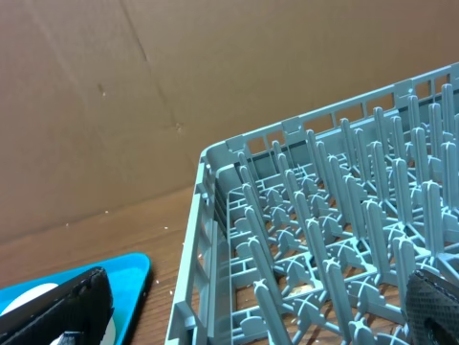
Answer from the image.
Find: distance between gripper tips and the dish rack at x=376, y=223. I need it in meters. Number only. 0.204
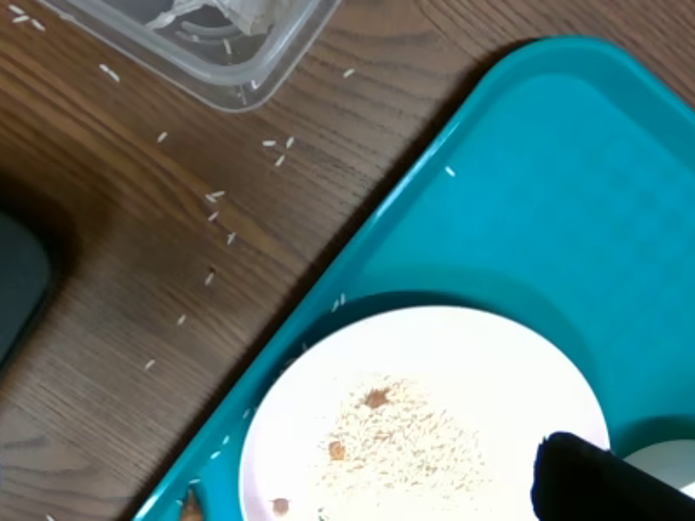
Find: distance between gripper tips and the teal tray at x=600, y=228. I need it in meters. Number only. 0.251
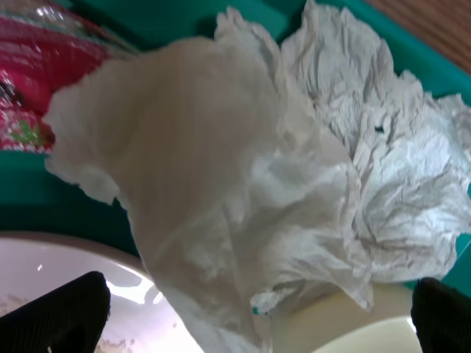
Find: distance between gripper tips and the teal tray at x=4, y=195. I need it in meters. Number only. 0.109
